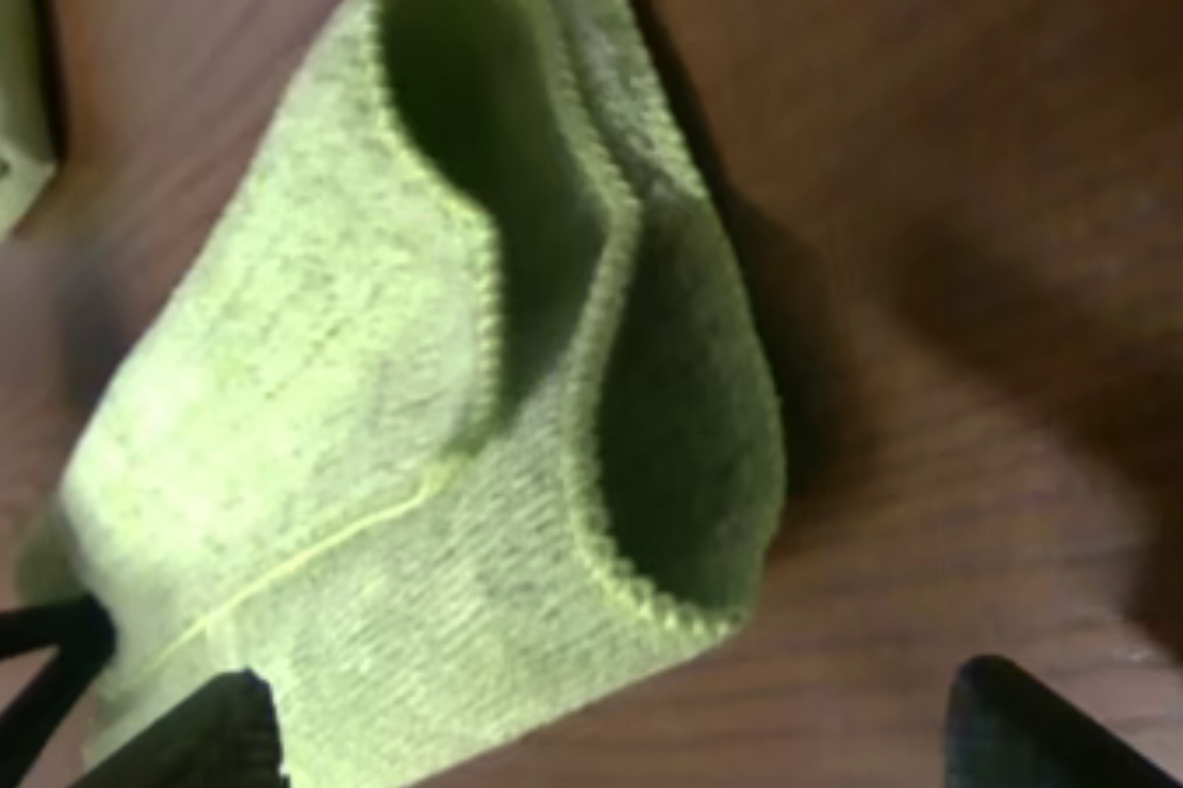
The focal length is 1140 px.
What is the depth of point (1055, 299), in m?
0.11
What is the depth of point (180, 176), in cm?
29.6
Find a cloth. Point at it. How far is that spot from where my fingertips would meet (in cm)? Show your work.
Where the fingertips would meet: pixel (589, 752), depth ~ 9.5 cm
Cloth: pixel (449, 306), depth ~ 14.9 cm
Ahead = object depth - fingertip depth = 14.9 - 9.5 = 5.4 cm
Right of the fingertips ~ -1.8 cm
Down from the fingertips ~ -3.9 cm
Distance = sqrt(ahead**2 + right**2 + down**2) = sqrt(5.4**2 + (-1.8)**2 + (-3.9)**2) = 6.9 cm
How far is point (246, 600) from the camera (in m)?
0.23
